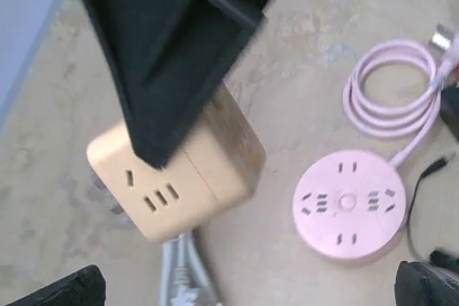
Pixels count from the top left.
Q: Which half of a non-mirrored copy of this photo contains the round pink socket, right or left?
A: right
Q: Suppose someone pokes the round pink socket so it slides right in the picture; does it go toward the centre or away from the centre of the frame?
A: away from the centre
